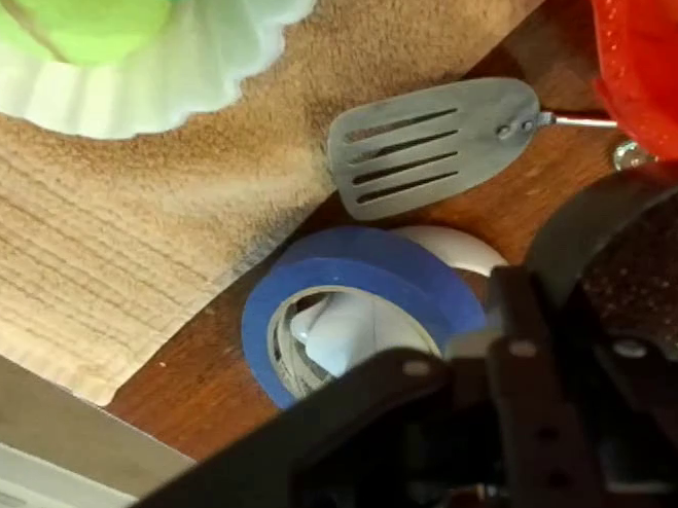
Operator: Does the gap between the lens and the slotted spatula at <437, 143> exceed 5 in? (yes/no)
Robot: Yes
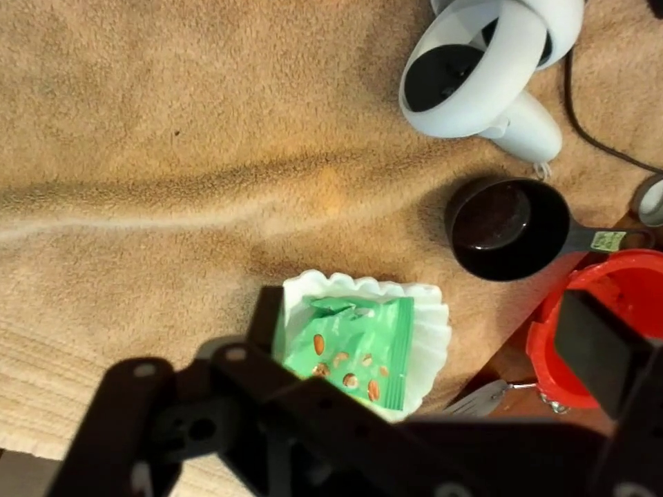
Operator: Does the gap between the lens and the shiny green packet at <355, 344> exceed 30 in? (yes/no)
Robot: No
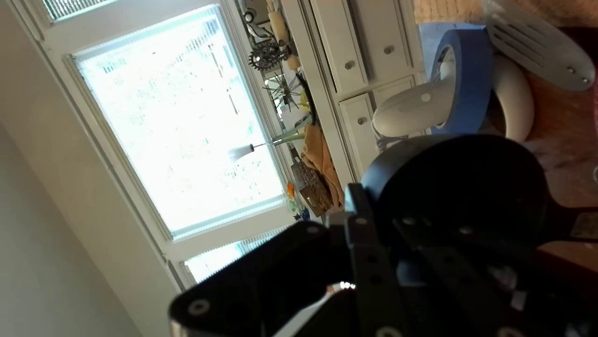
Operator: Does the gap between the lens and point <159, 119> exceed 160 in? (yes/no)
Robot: No
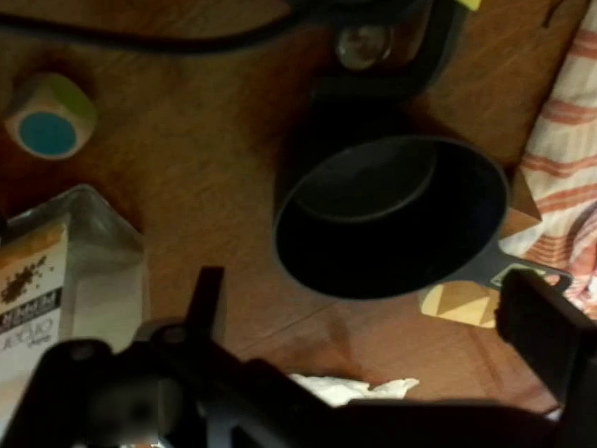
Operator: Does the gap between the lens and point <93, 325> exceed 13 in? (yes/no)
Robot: No
